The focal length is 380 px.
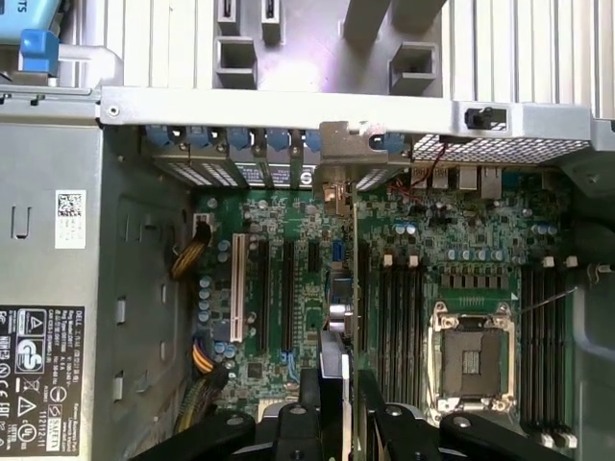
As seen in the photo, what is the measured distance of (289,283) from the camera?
1.014 ft

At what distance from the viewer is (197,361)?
0.910 feet

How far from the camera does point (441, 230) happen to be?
32.3 cm

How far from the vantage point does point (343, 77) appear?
34.2 centimetres

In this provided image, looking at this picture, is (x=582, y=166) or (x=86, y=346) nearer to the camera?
(x=86, y=346)

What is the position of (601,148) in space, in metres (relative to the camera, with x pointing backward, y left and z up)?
(-0.190, -0.149, 0.044)

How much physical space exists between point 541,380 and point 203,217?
0.316 metres

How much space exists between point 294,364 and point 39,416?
186 mm

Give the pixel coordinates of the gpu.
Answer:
(353, 279)

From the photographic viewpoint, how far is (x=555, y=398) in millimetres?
320

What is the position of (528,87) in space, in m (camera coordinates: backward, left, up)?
(-0.355, -0.211, 0.140)

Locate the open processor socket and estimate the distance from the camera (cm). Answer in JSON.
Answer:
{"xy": [472, 360], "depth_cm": 32.0}

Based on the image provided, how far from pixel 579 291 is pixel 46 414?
38.4 centimetres

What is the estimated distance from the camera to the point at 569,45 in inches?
14.21

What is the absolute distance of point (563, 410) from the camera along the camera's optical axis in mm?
319

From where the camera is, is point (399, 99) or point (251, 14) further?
point (251, 14)

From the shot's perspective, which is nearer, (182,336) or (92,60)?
(92,60)

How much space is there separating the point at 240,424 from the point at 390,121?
136mm

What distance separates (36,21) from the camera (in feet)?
0.996
